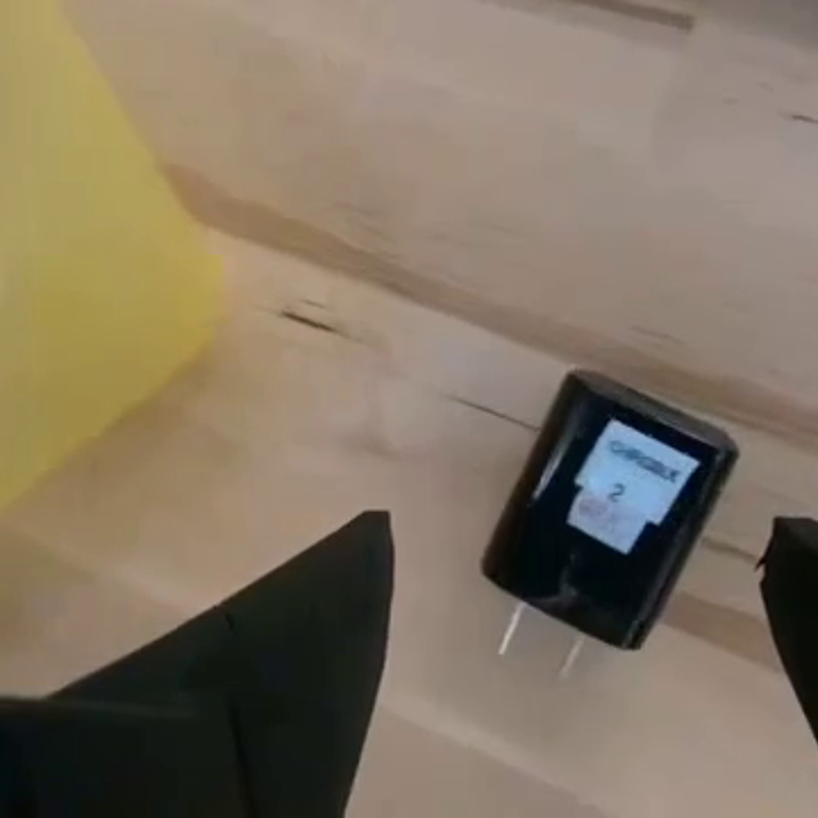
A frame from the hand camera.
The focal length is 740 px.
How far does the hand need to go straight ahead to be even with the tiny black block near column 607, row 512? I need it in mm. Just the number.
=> 15
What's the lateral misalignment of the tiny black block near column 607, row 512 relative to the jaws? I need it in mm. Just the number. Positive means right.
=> 5
